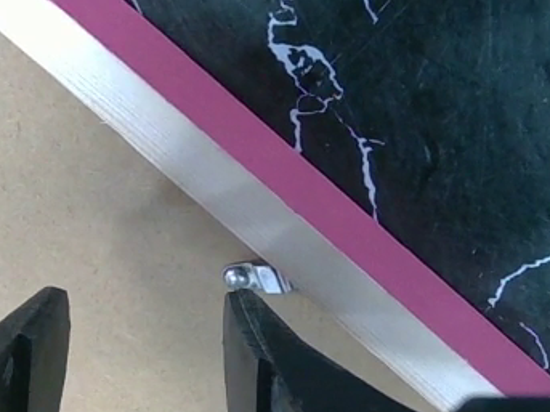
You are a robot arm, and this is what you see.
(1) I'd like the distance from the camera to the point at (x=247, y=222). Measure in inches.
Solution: 5.8
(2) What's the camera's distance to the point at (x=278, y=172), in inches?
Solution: 5.8
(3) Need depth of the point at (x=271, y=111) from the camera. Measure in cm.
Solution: 15.3
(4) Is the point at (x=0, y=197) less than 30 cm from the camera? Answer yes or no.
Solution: Yes
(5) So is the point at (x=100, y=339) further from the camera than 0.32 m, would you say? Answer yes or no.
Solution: No
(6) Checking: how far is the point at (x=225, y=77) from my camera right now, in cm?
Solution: 15.2
